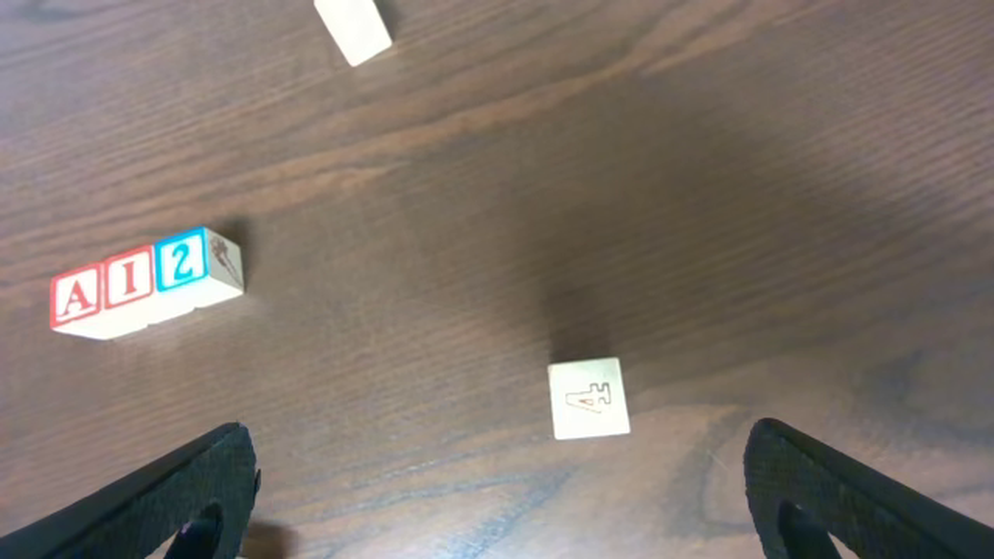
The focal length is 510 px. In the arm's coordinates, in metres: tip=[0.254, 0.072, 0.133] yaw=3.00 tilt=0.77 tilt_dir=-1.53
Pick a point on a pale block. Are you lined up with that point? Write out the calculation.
Pale block: pixel (589, 398)
Spot straight below the gripper: (549, 455)
Gap right in the image ≈ 0.019 m
Gap up in the image ≈ 0.023 m
Image right, in the arm's axes = (cos(yaw), sin(yaw)) = (cos(3.00), sin(3.00)) = (-0.990, 0.141)
Image up, in the arm's axes = (-sin(yaw), cos(yaw)) = (-0.141, -0.990)
Move = gap right * image right + gap up * image up = 0.019 * (-0.990, 0.141) + 0.023 * (-0.141, -0.990) = (-0.022, -0.020) m
New position = tip + move = (0.254, 0.072) + (-0.022, -0.020) = (0.232, 0.052) m
Distance to move = sqrt((-0.022)^2 + (-0.020)^2) = 0.030 m
Lined up (within 0.02 m)? 0.030 >= 0.02, so no
